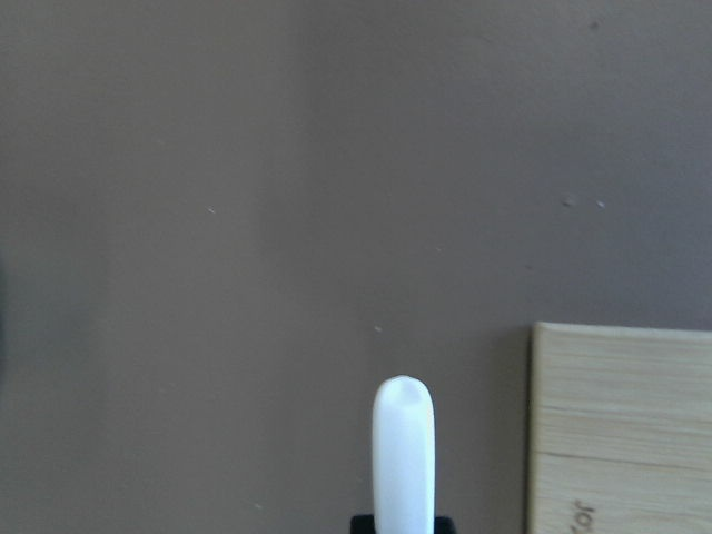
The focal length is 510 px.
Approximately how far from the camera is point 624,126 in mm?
305

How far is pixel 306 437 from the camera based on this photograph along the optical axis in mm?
331

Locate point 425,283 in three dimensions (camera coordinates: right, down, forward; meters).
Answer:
(0.043, 0.011, 0.323)

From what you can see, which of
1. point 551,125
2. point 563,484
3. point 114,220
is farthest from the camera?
point 114,220

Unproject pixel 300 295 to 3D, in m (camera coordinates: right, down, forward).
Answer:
(-0.037, 0.020, 0.339)

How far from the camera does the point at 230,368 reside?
1.106 ft

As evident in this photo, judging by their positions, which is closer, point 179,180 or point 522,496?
point 522,496

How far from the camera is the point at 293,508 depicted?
12.98 inches

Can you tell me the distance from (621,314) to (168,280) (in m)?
0.280

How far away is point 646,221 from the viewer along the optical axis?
298mm

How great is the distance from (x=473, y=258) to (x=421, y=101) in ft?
0.353

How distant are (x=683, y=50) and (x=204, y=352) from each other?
0.346 meters

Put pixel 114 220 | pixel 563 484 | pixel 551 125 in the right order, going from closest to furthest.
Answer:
pixel 563 484 < pixel 551 125 < pixel 114 220

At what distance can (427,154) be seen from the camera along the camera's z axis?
0.329m

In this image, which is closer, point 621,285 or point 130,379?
point 621,285

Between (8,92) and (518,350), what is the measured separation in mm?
381

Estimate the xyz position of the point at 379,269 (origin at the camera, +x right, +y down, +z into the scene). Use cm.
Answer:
(1.4, 0.3, 33.0)

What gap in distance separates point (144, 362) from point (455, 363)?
0.665ft

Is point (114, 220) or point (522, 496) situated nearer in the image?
point (522, 496)

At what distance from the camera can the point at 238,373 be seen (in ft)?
1.106

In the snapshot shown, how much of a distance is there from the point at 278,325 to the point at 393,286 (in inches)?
3.14

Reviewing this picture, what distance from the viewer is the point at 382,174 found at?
335 mm

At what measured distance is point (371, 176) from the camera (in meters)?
0.336
